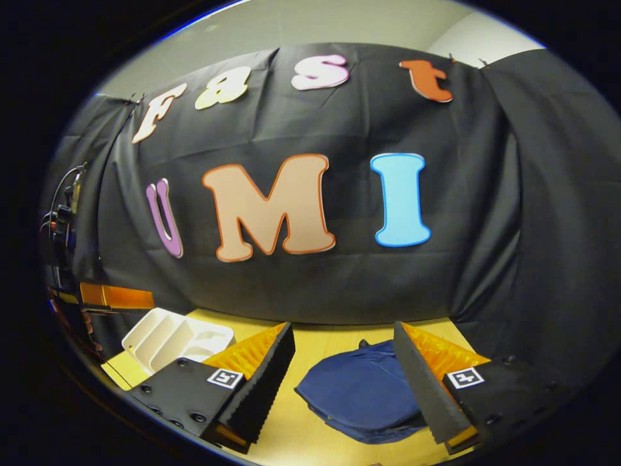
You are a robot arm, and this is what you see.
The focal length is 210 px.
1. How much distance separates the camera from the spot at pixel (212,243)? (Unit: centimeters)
61.9 cm
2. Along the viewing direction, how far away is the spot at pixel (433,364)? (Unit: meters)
0.068 m
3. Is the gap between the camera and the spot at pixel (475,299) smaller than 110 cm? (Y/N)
Y
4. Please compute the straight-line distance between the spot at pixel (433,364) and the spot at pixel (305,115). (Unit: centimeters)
66.3 cm
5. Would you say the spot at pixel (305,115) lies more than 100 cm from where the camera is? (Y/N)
N
